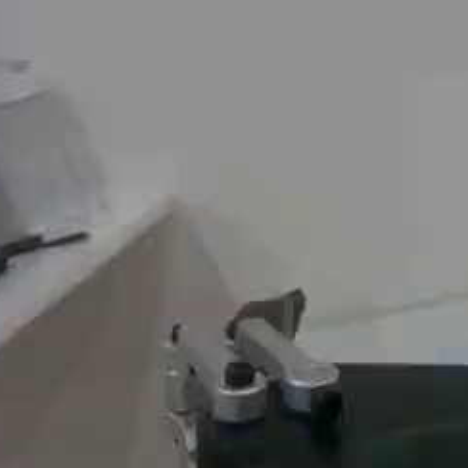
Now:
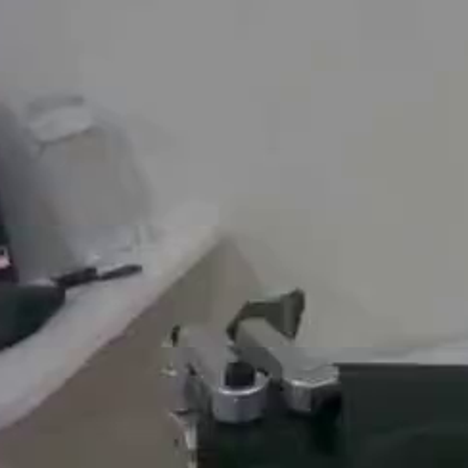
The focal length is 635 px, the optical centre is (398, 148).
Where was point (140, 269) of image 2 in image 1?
[88, 236]
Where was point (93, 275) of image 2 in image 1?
[38, 243]
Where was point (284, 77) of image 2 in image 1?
[236, 44]
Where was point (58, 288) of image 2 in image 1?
[1, 256]
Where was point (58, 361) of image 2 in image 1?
out of view
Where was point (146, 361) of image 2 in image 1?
[97, 331]
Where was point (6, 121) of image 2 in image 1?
out of view
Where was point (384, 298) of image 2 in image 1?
[336, 266]
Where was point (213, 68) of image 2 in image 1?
[163, 33]
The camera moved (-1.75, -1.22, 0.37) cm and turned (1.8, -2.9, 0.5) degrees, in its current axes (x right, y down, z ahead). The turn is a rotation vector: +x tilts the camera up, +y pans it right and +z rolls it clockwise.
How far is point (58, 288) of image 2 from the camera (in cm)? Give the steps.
In image 1: (1, 256)
Lens distortion: small
Corrected for the turn = (1, 256) rotated by (-1.8, 2.9, -0.5) degrees = (43, 276)
Disparity in x = 43 - 58 = -15 px
Pixels from centre = 43 - 398 = -355 px
Depth = (focal length * move right - pixels from centre * move ahead) / disparity = (635 * (-1.75) - (-355) * 0.37) / (-15) = (-1111.25 - (-131.35)) / (-15) = -979.9 / (-15) = 65.3 cm
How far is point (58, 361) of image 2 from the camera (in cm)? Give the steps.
In image 1: out of view, so can't triangulate
Estimated depth ~ 49.9 cm
